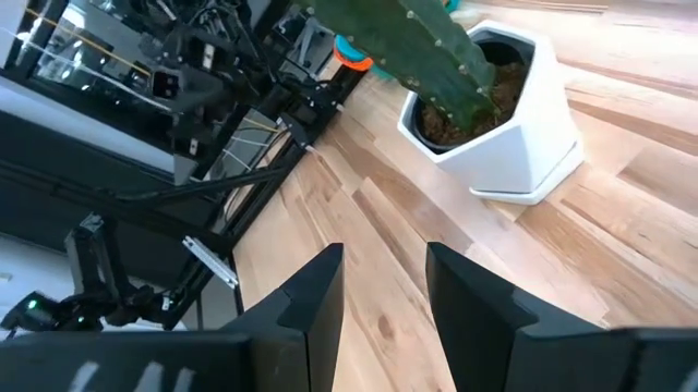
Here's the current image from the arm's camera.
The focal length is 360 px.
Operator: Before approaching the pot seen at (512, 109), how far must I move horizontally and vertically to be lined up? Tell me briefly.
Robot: I'd say 12.0 cm right and 2.0 cm up.
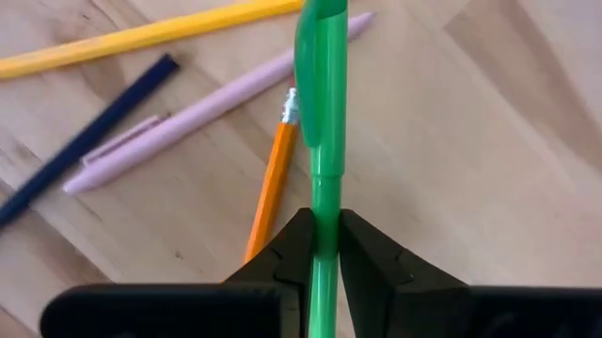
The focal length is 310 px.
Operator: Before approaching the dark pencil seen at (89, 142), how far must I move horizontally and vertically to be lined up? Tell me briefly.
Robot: I'd say 10.4 cm left and 2.2 cm up.
